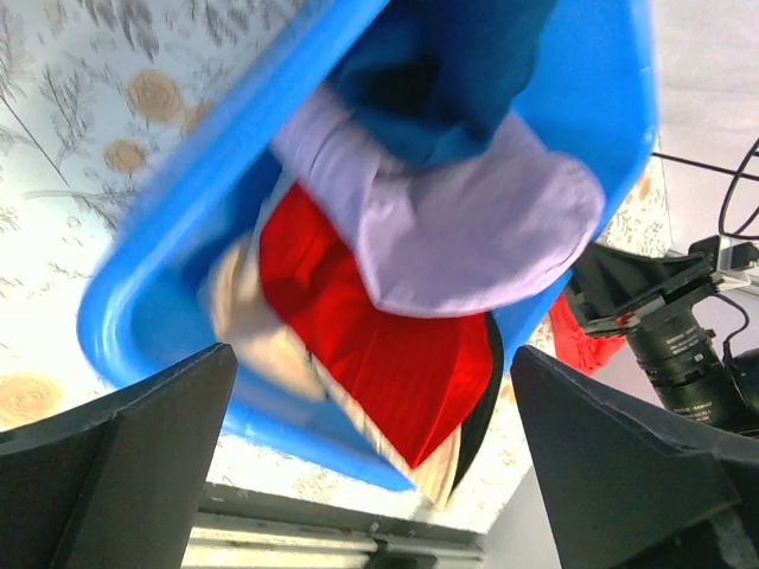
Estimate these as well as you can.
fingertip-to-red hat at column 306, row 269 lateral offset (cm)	left by 4.1
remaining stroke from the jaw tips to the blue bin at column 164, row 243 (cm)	3.7
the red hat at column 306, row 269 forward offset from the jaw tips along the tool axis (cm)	10.4
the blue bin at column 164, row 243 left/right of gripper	left
